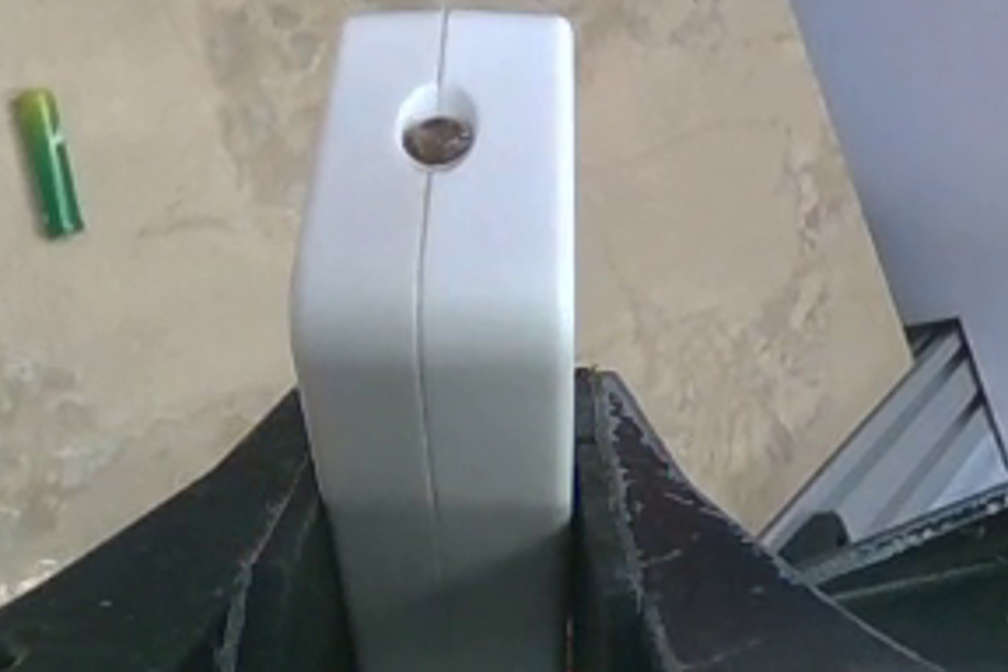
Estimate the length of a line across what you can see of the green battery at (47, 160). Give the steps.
Physical size ≈ 4.3 cm
Edges: (31, 94), (67, 236)
Size in pixels = √((67 - 31)² + (236 - 94)²) = 146 px
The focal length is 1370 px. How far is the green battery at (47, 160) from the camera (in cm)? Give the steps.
Depth = focal length × physical size / size in pixels = 1370 × 4.3 / 146 = 40.3 cm
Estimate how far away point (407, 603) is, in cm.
11.5
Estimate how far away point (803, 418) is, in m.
0.680
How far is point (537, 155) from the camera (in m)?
0.099
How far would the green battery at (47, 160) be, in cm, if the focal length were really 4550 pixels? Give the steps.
Depth = focal length × physical size / size in pixels = 4550 × 4.3 / 146 = 134.0 cm
